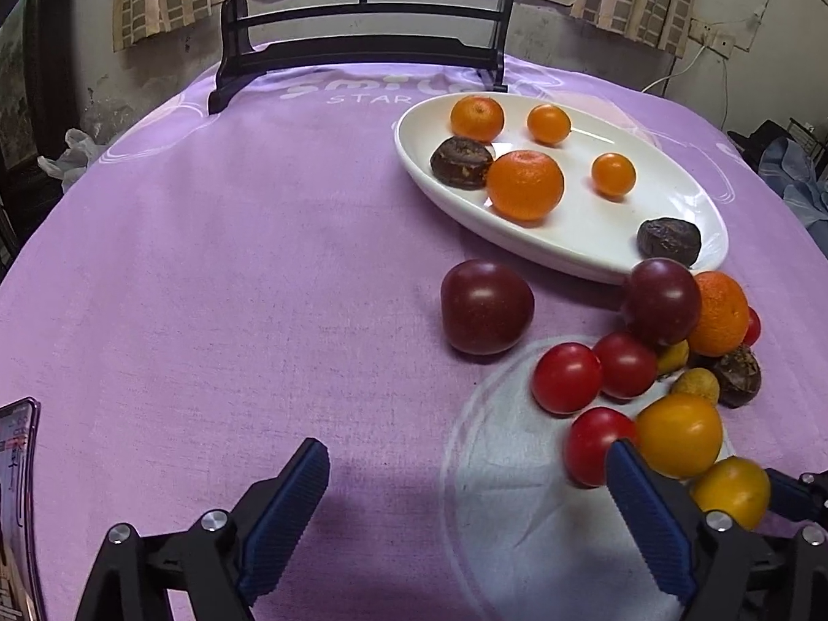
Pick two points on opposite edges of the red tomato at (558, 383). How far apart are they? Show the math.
Actual size ~ 3.0 cm
Endpoints: (537, 400), (596, 355)
Size in the image = sqrt((596 - 537)**2 + (400 - 355)**2) = 74 px
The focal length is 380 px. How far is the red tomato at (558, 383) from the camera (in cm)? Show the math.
Distance from the camera = focal length * actual size / size in the image = 380 * 3.0 / 74 = 15.4 cm
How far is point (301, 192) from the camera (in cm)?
22.0
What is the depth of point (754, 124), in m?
0.903
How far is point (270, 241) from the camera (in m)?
0.191
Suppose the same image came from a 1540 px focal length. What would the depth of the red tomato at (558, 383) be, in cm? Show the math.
Distance from the camera = focal length * actual size / size in the image = 1540 * 3.0 / 74 = 62.4 cm
